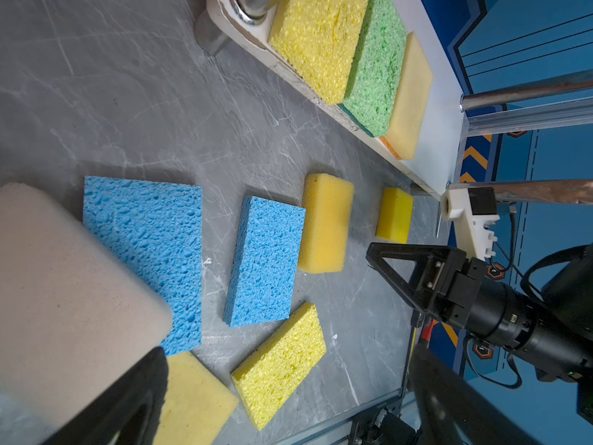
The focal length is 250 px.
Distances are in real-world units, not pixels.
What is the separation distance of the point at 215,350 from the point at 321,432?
0.261 m

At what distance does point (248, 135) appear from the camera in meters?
0.246

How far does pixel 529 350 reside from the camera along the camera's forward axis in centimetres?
23.9

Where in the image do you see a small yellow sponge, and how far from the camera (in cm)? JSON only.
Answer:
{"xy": [395, 215], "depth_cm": 42.6}

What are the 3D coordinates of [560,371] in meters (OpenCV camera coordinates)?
(0.238, 0.126, 0.235)

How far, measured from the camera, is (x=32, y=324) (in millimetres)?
123

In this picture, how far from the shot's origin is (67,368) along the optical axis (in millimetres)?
128

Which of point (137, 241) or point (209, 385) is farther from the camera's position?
point (209, 385)

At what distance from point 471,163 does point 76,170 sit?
0.956 metres

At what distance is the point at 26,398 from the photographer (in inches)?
4.77

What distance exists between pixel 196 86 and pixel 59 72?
0.288 ft

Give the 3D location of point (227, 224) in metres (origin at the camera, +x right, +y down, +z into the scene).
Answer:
(-0.068, 0.001, 0.240)

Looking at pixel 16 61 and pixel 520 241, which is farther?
pixel 520 241

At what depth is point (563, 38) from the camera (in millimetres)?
518

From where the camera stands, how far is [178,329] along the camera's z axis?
186 millimetres

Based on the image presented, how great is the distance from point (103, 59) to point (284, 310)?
0.258 m

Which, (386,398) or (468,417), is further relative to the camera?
(386,398)

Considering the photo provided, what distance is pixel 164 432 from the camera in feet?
0.648
